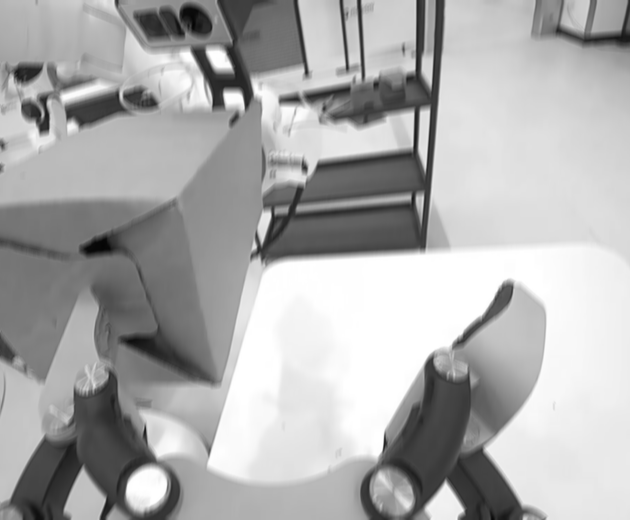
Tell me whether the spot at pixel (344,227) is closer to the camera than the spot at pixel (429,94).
no
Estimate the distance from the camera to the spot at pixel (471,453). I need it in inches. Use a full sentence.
The camera sees the spot at pixel (471,453) at a depth of 3.3 in.
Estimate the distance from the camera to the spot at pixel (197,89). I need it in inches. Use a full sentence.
The spot at pixel (197,89) lies at roughly 12.8 in from the camera.
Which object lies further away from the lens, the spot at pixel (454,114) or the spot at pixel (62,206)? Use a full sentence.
Depth comparison of the spot at pixel (454,114) and the spot at pixel (62,206): the farther is the spot at pixel (454,114).
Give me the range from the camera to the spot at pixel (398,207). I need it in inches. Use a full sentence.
The camera is separated from the spot at pixel (398,207) by 60.7 in.
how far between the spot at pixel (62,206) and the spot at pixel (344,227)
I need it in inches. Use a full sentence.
The straight-line distance between the spot at pixel (62,206) and the spot at pixel (344,227) is 55.6 in.
